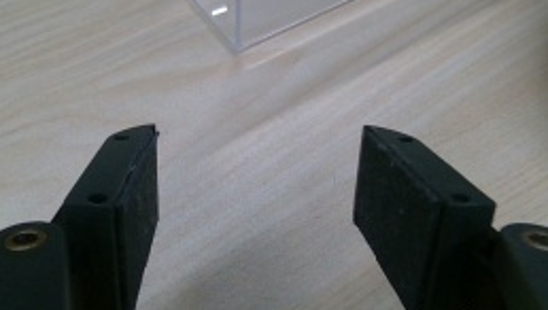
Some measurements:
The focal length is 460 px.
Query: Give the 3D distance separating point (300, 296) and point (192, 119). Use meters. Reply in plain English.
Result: About 0.068 meters, straight-line.
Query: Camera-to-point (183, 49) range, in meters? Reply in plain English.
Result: The depth is 0.173 meters.
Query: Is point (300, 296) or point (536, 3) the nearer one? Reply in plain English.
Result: Point (300, 296) is closer.
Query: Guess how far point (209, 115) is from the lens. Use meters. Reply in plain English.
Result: Roughly 0.158 meters from the viewpoint.
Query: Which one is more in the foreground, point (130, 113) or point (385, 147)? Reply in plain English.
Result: Point (385, 147).
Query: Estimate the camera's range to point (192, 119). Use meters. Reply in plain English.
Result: Around 0.156 meters.
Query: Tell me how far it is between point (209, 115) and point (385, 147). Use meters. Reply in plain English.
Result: I get 0.077 meters.
